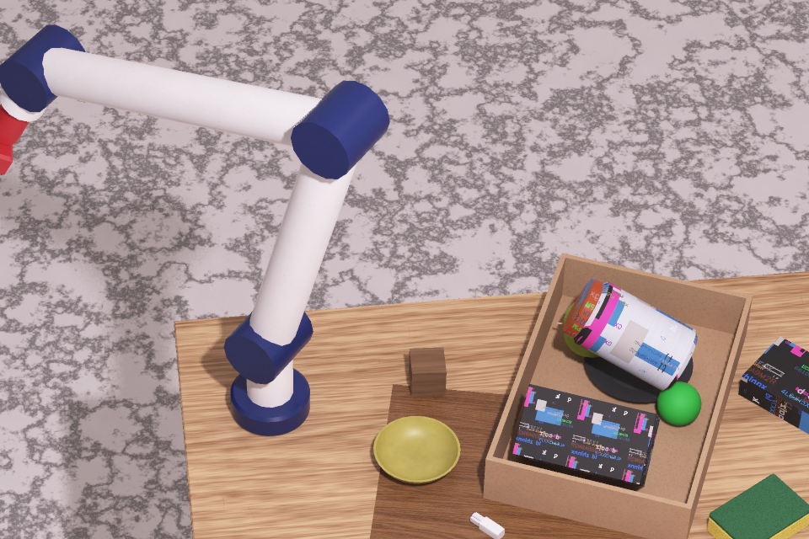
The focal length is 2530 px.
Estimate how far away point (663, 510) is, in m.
3.093
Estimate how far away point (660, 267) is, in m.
4.723
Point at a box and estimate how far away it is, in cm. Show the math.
Location: (586, 434)
Edge pixels: (521, 419), (651, 450)
Size in pixels = √((651 − 521)² + (450 − 419)²) = 134 px
Actual size ≈ 16.7 cm
Depth = focal length × actual size / size in pixels = 2530 × 16.7 / 134 = 315.3 cm
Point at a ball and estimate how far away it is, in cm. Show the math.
Location: (679, 403)
Edge pixels: (660, 415), (698, 393)
Size in pixels = √((698 − 660)² + (415 − 393)²) = 44 px
Actual size ≈ 5.6 cm
Depth = focal length × actual size / size in pixels = 2530 × 5.6 / 44 = 322.0 cm
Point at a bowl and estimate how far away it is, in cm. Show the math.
Location: (416, 449)
Edge pixels: (373, 449), (459, 449)
Size in pixels = 459 − 373 = 86 px
Actual size ≈ 10.9 cm
Depth = focal length × actual size / size in pixels = 2530 × 10.9 / 86 = 320.7 cm
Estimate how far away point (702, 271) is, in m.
4.717
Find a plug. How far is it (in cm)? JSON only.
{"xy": [488, 525], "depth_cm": 313.0}
